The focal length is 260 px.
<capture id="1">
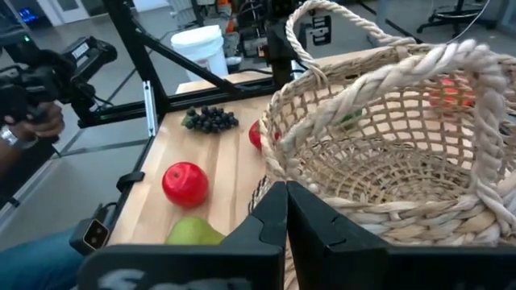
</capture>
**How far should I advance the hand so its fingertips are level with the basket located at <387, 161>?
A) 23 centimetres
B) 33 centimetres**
B

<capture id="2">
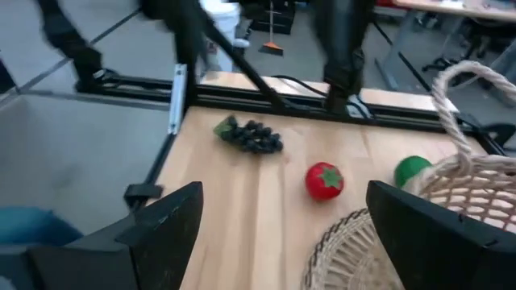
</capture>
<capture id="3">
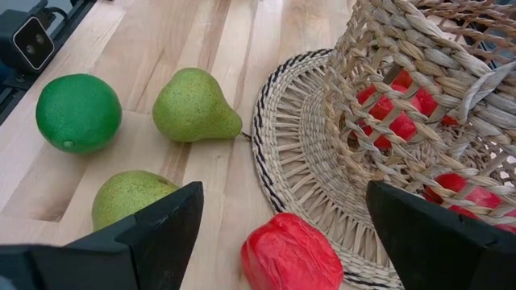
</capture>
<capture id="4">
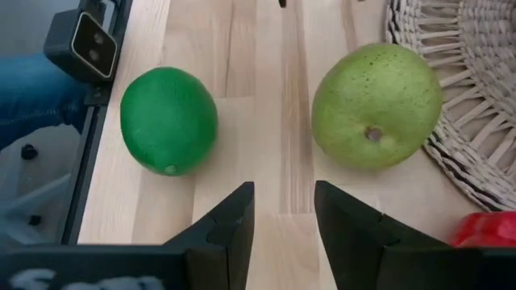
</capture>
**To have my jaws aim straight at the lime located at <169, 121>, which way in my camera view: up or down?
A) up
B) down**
A

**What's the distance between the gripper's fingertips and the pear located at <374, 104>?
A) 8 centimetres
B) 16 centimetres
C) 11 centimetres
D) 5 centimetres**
A

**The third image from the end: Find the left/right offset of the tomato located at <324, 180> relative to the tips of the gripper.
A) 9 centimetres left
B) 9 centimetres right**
B

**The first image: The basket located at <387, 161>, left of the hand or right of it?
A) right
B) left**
A

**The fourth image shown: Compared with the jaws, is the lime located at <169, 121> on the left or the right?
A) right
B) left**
B

